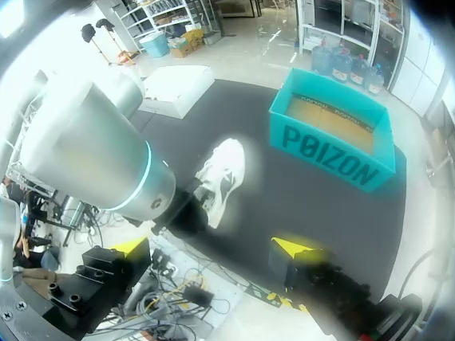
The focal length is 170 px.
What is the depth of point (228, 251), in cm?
44.3
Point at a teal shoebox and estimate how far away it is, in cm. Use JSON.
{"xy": [326, 123], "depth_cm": 49.9}
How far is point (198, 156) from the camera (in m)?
0.593
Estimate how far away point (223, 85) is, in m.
0.724
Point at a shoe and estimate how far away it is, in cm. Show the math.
Location: (221, 174)
Endpoints: (201, 170), (234, 189)
Apparent size = sqrt((234 - 201)^2 + (189 - 170)^2) = 38 px
Real size: about 11.1 cm
Distance = focal length * real size / apparent size = 170 * 11.1 / 38 = 49.7 cm
